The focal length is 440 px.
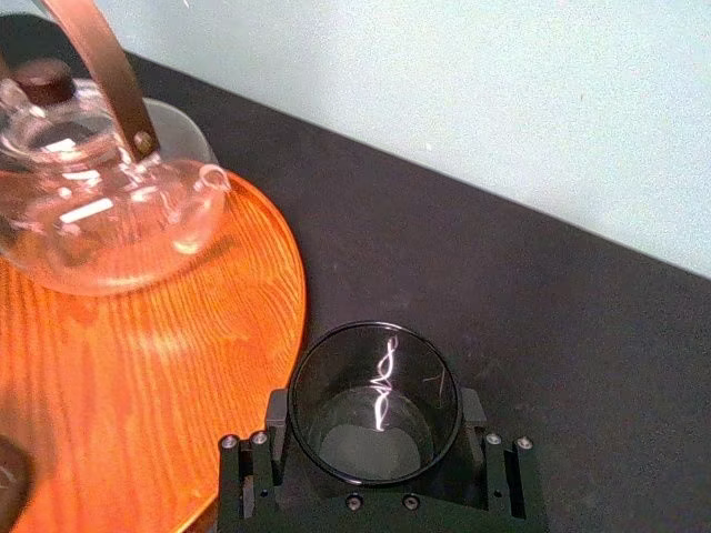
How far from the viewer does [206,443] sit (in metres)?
0.218

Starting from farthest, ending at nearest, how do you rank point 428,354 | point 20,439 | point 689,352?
point 689,352
point 20,439
point 428,354

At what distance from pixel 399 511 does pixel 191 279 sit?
0.719 feet

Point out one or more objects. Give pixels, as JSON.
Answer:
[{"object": "glass", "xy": [377, 401]}]

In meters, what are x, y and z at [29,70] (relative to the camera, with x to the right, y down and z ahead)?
(-0.175, -0.108, 0.231)

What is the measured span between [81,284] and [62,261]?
0.057 feet

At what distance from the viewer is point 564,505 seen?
0.200 metres

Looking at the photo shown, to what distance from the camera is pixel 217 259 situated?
30.2 cm

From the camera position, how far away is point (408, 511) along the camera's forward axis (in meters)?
0.119

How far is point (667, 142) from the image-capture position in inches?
10.10

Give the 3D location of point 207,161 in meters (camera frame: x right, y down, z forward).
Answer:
(-0.097, -0.072, 0.281)

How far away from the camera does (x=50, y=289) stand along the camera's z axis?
0.265 m

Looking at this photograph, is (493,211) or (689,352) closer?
(689,352)

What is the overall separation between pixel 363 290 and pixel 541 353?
0.373ft

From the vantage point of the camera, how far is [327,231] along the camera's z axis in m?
0.324

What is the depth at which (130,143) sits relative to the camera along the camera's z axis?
22.2 centimetres

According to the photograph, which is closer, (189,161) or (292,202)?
(189,161)

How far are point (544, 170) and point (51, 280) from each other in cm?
33.1
